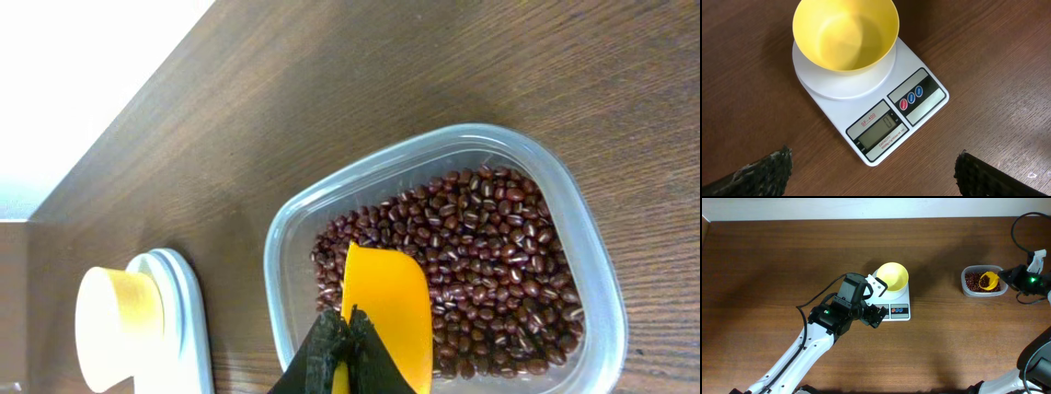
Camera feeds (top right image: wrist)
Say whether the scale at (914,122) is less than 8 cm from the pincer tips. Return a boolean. false
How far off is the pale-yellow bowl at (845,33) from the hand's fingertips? About 19.8 cm.
